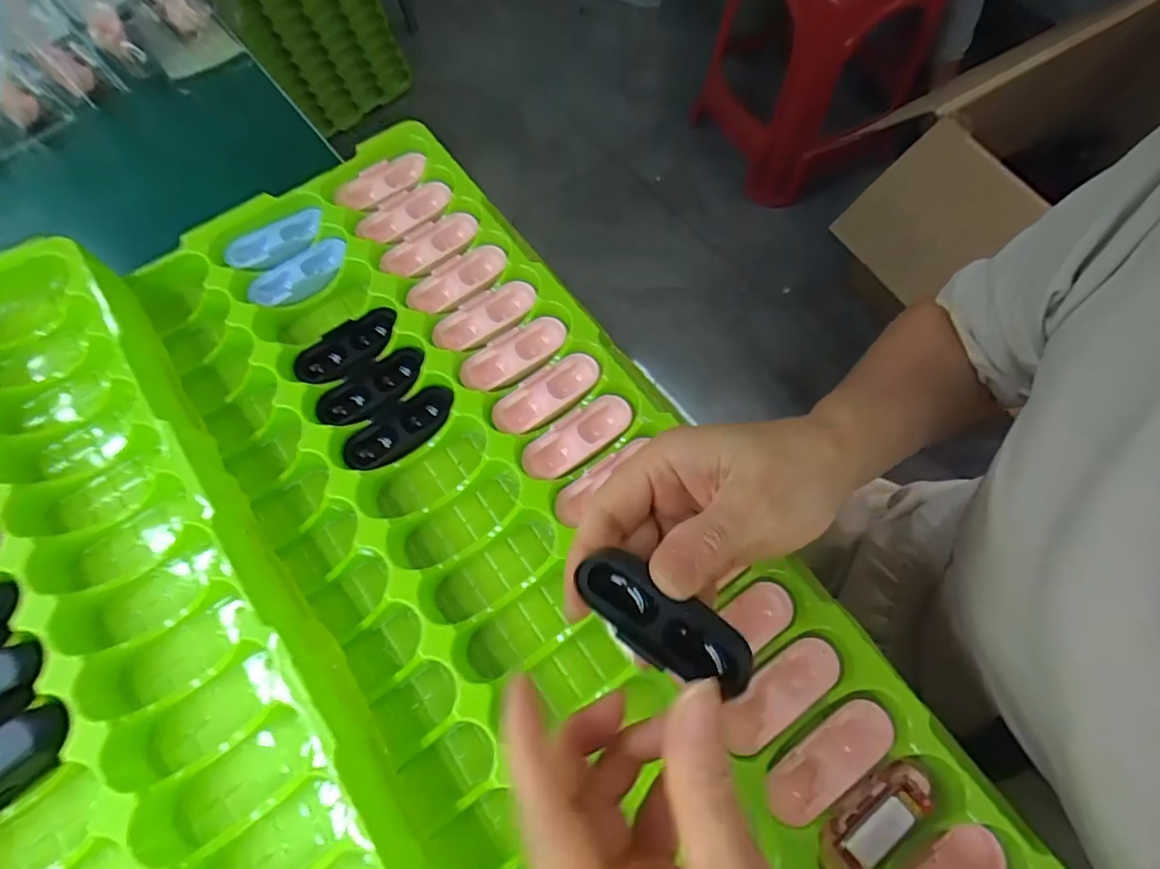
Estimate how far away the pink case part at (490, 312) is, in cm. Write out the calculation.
Edges: (435, 345), (534, 288)
True size ~ 6.5 cm
Size in pixels = sqrt((534 - 435)**2 + (345 - 288)**2) = 114 px
Focal length ~ 590 px
Depth = focal length * true size / size in pixels = 590 * 6.5 / 114 = 33.6 cm
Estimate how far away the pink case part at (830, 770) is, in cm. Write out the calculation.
Edges: (771, 812), (885, 711)
True size ~ 6.6 cm
Size in pixels = sqrt((885 - 771)**2 + (812 - 711)**2) = 152 px
Depth = focal length * true size / size in pixels = 590 * 6.6 / 152 = 25.6 cm
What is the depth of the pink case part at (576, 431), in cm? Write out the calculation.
Edges: (527, 473), (627, 401)
True size ~ 6.5 cm
Size in pixels = sqrt((627 - 527)**2 + (473 - 401)**2) = 123 px
Depth = focal length * true size / size in pixels = 590 * 6.5 / 123 = 31.2 cm
